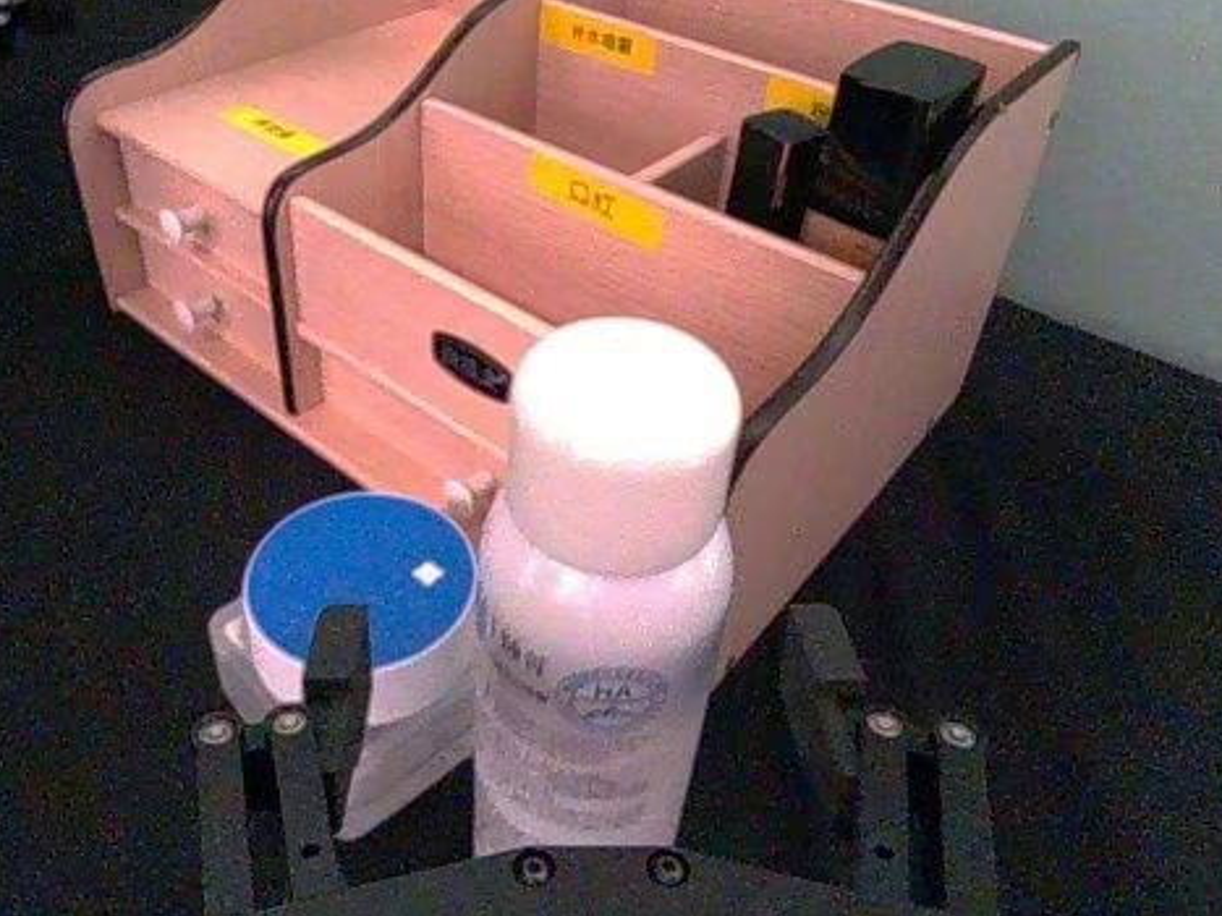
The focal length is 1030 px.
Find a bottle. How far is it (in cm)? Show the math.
Location: (600, 587)
Edges: (483, 582), (731, 594)
Apparent size = √((731 − 483)² + (594 − 582)²) = 248 px
Physical size ≈ 4.1 cm
Depth = focal length × physical size ÷ apparent size = 1030 × 4.1 ÷ 248 = 17.0 cm
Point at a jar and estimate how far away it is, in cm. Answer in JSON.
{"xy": [362, 548], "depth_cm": 24.5}
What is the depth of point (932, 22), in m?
0.330
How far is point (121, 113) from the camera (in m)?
0.372
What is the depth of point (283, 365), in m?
0.344
